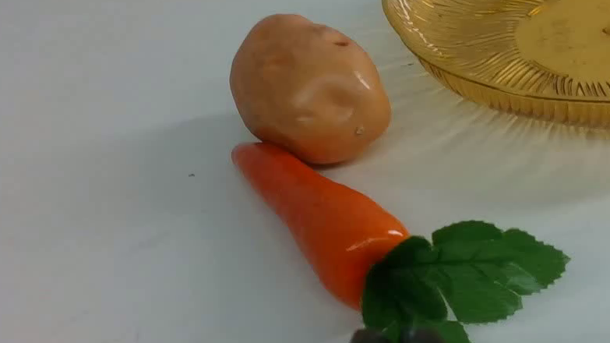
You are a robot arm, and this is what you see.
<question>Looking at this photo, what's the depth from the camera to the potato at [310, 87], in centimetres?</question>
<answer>32.9</answer>
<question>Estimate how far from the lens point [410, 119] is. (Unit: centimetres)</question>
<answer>37.7</answer>
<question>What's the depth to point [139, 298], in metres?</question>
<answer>0.316</answer>
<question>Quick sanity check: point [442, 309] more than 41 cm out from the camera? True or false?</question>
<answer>false</answer>
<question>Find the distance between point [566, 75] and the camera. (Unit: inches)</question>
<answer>14.6</answer>
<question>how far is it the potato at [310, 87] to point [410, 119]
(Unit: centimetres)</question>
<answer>7.3</answer>
